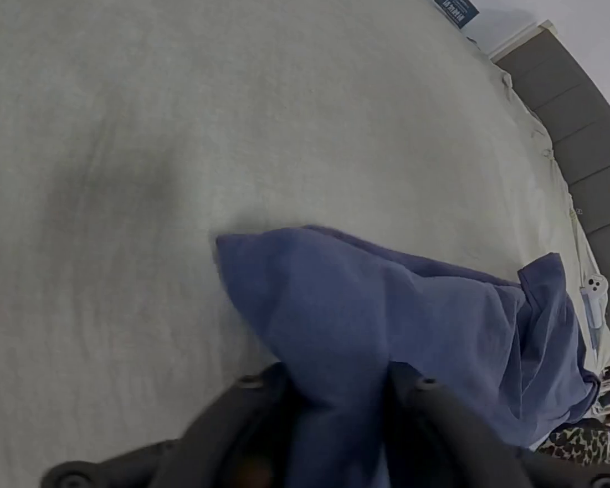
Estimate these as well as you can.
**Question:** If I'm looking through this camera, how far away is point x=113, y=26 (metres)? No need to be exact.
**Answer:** 0.11 metres.

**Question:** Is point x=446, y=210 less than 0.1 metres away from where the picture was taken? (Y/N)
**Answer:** N.

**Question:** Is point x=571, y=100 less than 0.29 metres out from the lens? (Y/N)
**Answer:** N.

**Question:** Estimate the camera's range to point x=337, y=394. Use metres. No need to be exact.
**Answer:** 0.10 metres.

